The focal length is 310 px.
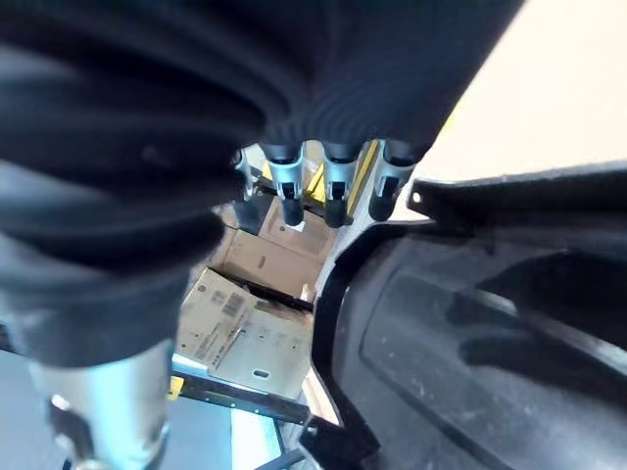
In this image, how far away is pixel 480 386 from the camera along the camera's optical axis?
0.153 metres

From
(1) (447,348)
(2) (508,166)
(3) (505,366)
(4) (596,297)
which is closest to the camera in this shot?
(4) (596,297)

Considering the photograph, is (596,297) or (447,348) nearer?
(596,297)

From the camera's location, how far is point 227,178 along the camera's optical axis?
0.217ft

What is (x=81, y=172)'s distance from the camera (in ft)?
0.159

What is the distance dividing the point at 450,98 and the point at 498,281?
0.389 ft

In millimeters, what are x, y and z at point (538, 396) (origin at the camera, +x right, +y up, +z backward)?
(103, -61, -131)

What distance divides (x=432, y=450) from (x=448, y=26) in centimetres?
18.9

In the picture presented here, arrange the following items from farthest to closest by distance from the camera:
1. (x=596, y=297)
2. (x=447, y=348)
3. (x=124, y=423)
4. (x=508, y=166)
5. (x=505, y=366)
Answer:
(x=508, y=166), (x=447, y=348), (x=505, y=366), (x=596, y=297), (x=124, y=423)

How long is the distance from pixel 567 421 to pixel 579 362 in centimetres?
2.3

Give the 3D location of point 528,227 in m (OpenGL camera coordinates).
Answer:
(0.120, 0.013, -0.161)

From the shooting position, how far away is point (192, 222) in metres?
0.065

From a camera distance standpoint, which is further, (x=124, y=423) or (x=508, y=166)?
(x=508, y=166)

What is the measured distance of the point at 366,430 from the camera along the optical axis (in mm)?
207

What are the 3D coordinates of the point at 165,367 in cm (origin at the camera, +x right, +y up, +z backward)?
(-3.8, -3.3, -9.0)

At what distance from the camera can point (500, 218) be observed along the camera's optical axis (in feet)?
0.575

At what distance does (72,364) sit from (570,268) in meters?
0.187

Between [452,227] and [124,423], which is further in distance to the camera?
[452,227]

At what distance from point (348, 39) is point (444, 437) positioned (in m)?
0.184

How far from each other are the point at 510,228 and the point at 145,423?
0.628 ft

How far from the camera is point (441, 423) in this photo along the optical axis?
16.6cm

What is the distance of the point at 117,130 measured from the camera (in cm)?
4.8

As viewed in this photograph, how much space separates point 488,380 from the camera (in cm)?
15.1
